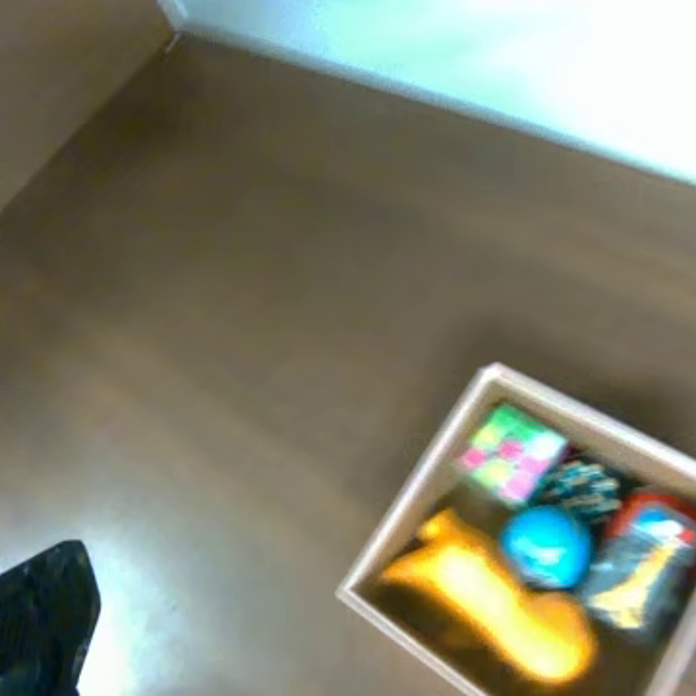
how far to the blue ball from the fingertips
No need to be exact.
The fingertips are 360mm from the blue ball.
how far to the yellow toy from the fingertips
No need to be exact.
The fingertips are 346mm from the yellow toy.
how far to the container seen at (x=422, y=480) from the fingertips
No need to be exact.
The fingertips are 336mm from the container.
